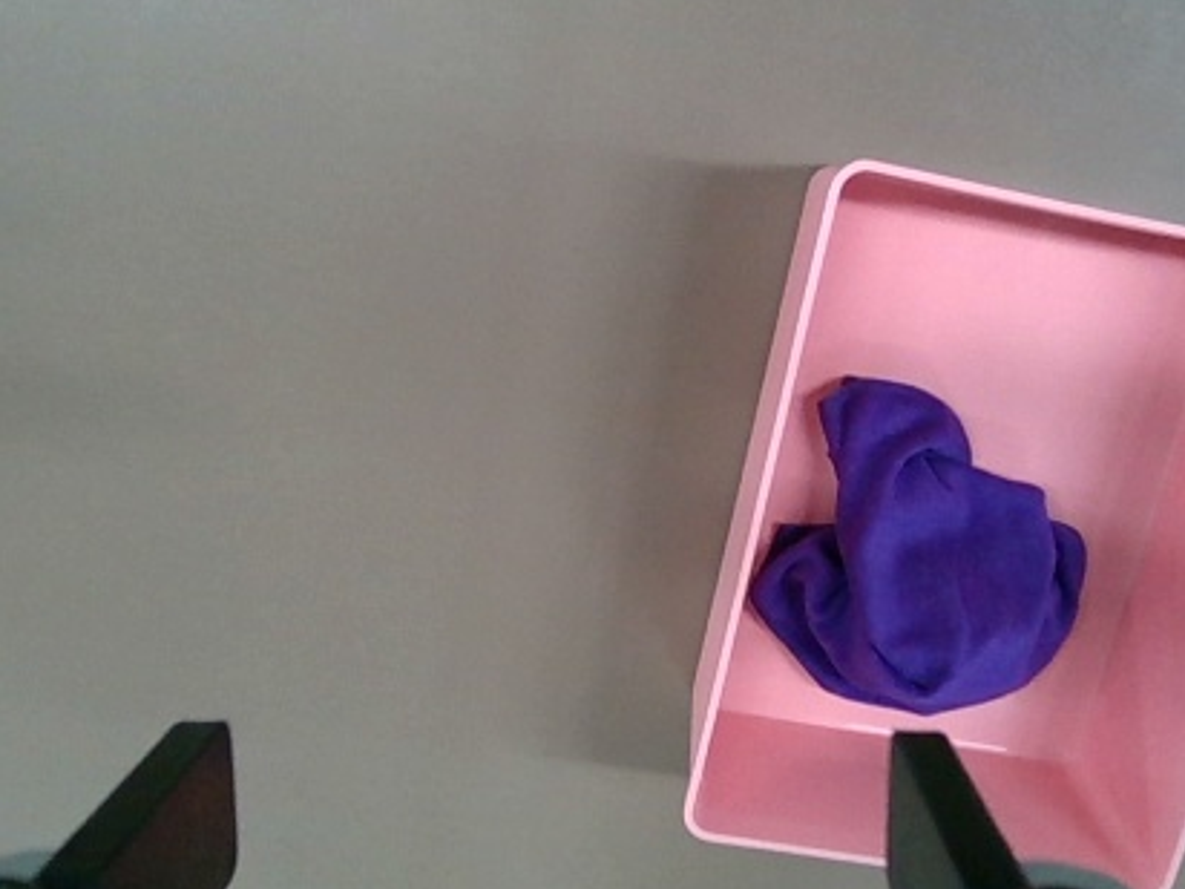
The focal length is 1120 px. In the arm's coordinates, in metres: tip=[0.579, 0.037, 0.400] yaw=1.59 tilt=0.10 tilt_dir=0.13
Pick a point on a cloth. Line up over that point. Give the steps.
Cloth: pixel (921, 602)
Going straight down, the gripper lands at: (606, 294)
Offset right in the picture ≈ 0.149 m
Offset up in the picture ≈ -0.142 m
Picture right, in the arm's axes = (cos(yaw), sin(yaw)) = (cos(1.59), sin(1.59)) = (-0.019, 1.000)
Picture up, in the arm's axes = (-sin(yaw), cos(yaw)) = (-1.000, -0.019)
Move = offset right · picture right + offset up · picture up = 0.149 · (-0.019, 1.000) + (-0.142) · (-1.000, -0.019) = (0.139, 0.152) m
New position = tip + move = (0.579, 0.037) + (0.139, 0.152) = (0.718, 0.189) m
Distance to move = √(0.139² + 0.152²) = 0.206 m
Lined up already (within 0.02 m)? 0.206 ≥ 0.02, so no
